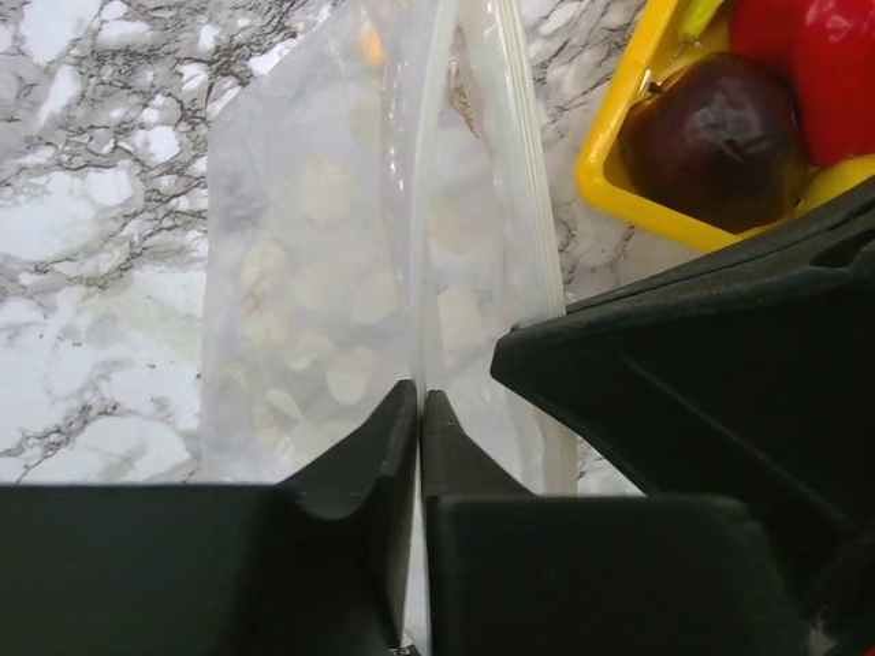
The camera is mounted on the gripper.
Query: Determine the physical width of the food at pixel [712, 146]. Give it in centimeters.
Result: 8.3
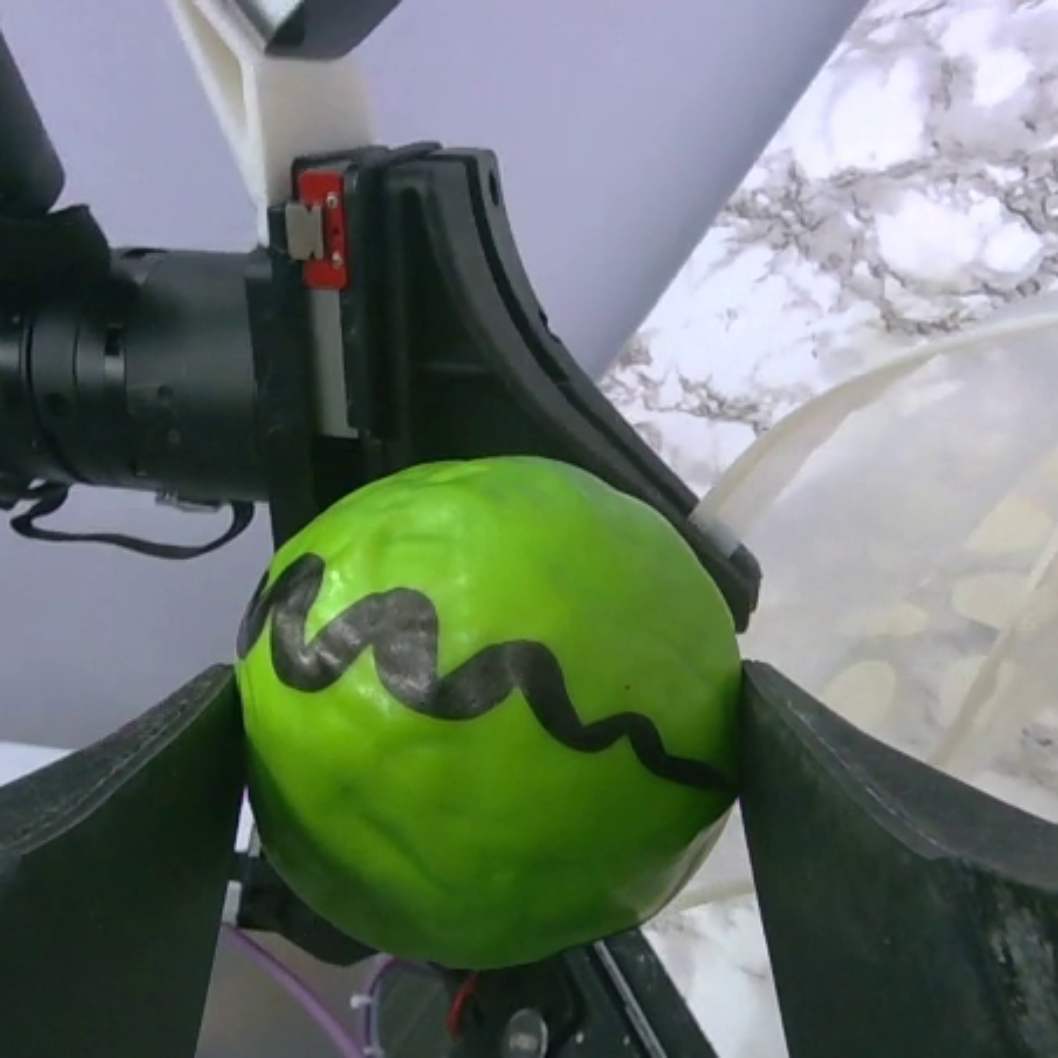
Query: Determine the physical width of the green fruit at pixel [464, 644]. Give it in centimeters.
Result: 6.7
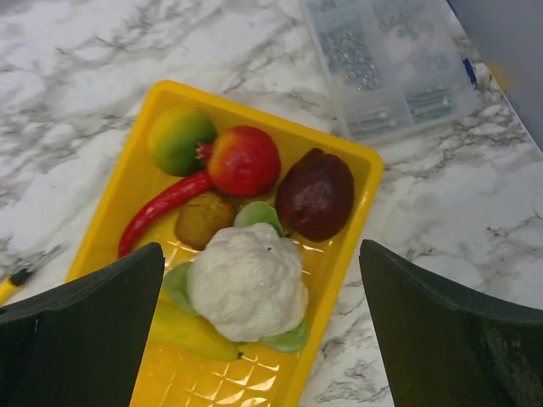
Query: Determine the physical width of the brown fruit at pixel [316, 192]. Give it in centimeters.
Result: 6.9
